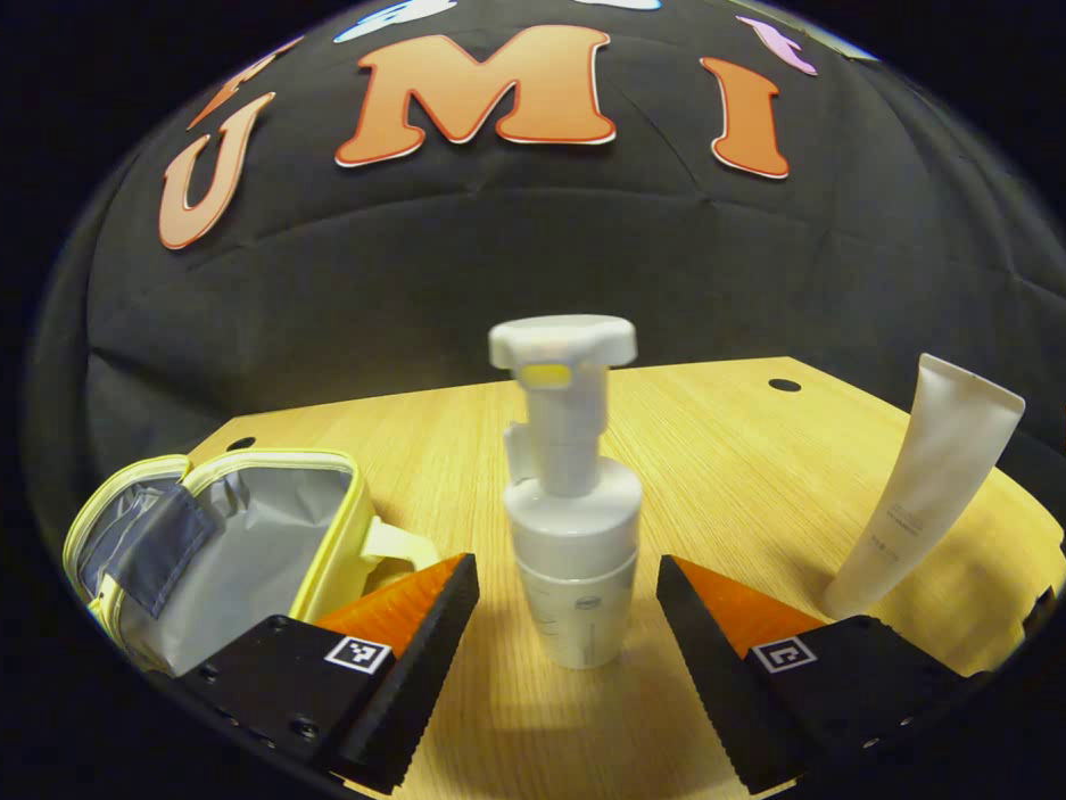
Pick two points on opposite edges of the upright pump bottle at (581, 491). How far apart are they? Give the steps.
Physical span ~ 4.3 cm
Opposite edges: (506, 498), (640, 486)
Span in the image = sqrt((640 - 506)**2 + (498 - 486)**2) = 135 px
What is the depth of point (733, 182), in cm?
40.8
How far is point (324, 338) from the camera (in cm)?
44.5
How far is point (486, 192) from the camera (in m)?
0.36
